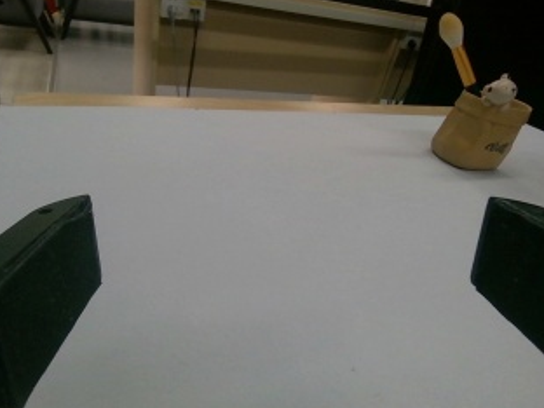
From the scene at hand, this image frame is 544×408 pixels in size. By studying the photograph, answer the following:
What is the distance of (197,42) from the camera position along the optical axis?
61.73 inches

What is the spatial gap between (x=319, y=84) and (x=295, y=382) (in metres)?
1.778

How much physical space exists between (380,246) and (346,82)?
1705 millimetres

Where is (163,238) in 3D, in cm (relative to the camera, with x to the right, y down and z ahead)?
(-7.3, 2.3, 25.0)

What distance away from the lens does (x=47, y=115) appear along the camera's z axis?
357mm

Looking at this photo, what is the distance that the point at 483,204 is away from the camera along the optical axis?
1.272ft

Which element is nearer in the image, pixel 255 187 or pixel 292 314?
pixel 292 314

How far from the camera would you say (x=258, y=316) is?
21.3 centimetres

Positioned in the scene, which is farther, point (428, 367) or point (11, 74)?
point (11, 74)

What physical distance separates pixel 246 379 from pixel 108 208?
0.156 m

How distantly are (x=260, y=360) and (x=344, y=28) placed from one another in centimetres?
177.4

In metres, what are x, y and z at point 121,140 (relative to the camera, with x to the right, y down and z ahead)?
(-0.142, -0.060, 0.347)

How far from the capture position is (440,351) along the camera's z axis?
0.721ft

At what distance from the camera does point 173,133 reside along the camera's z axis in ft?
1.249

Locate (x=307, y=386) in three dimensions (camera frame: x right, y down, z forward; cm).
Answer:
(1.7, 8.8, 18.4)

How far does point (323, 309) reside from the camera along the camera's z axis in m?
0.227

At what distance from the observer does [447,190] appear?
15.69 inches

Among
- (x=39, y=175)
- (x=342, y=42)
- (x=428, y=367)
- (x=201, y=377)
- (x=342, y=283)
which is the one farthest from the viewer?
(x=342, y=42)

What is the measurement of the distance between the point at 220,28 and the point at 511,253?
1.688 meters

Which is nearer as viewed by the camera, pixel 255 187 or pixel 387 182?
pixel 255 187

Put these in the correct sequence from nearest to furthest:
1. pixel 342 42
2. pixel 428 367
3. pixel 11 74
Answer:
pixel 428 367 → pixel 342 42 → pixel 11 74

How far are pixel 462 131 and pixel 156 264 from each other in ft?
1.229

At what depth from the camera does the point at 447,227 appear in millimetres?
337
